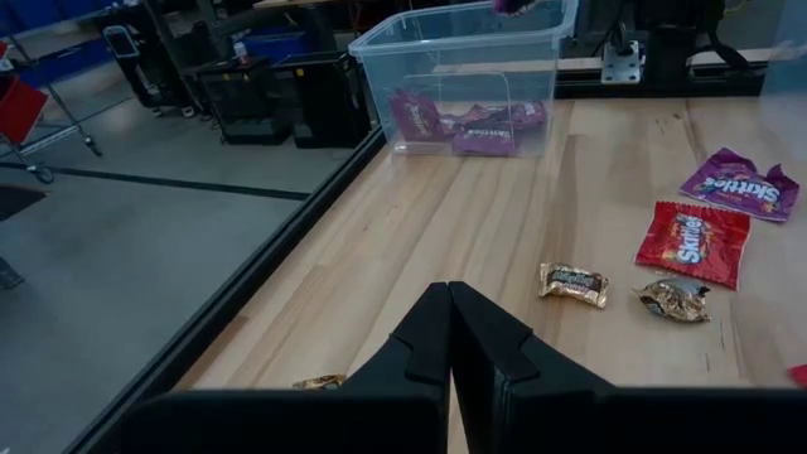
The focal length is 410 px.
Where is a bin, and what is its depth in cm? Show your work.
Pixel: (460, 61)
Endpoints: (368, 78), (554, 78)
Size in pixels = 554 - 368 = 186 px
Real size: about 21.7 cm
Distance = focal length * real size / size in pixels = 410 * 21.7 / 186 = 47.8 cm
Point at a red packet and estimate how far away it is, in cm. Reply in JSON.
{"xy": [694, 245], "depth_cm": 32.8}
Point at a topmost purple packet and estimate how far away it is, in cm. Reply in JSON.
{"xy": [726, 183], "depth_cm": 38.9}
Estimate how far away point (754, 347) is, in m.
0.27
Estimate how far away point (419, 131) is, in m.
0.54
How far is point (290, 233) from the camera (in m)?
0.44
